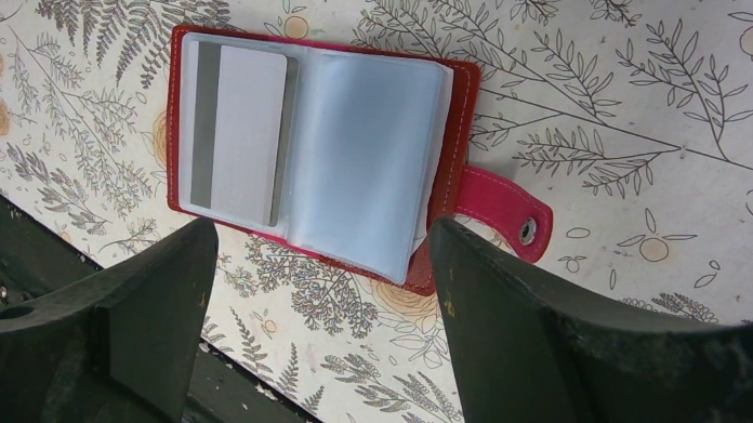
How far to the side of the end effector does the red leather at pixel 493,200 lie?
6.9 centimeters to the right.
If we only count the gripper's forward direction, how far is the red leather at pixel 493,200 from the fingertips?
Approx. 2.9 centimeters.
